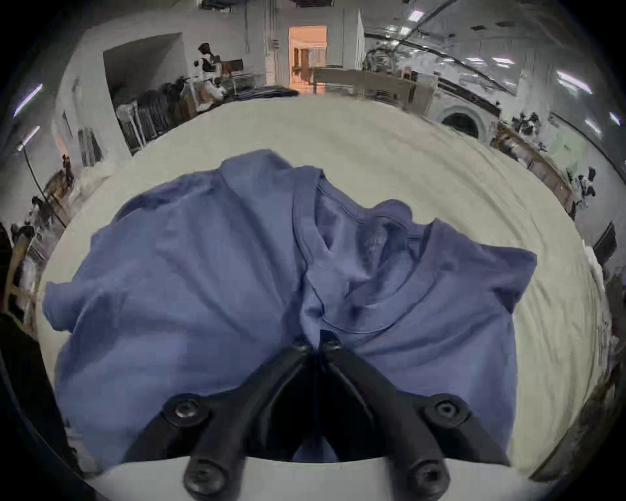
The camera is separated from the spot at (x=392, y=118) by 42 centimeters.
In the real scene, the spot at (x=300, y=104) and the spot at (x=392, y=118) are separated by 27 centimeters, point to point.
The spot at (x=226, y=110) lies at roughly 41 centimeters from the camera.
